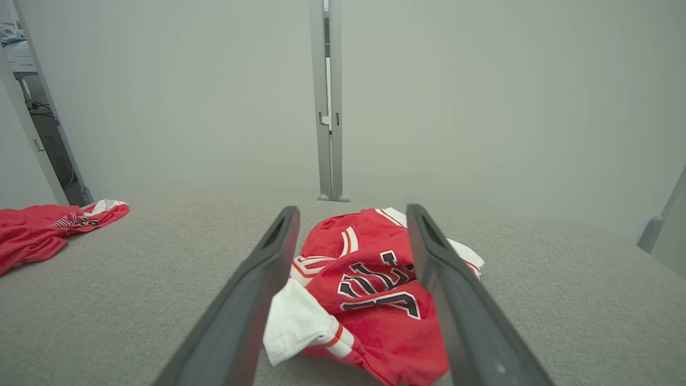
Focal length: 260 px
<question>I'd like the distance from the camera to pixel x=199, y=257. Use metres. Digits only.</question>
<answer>0.355</answer>
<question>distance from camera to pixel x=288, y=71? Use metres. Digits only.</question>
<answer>0.748</answer>
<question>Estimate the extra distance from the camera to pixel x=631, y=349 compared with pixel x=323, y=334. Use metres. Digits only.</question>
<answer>0.044</answer>
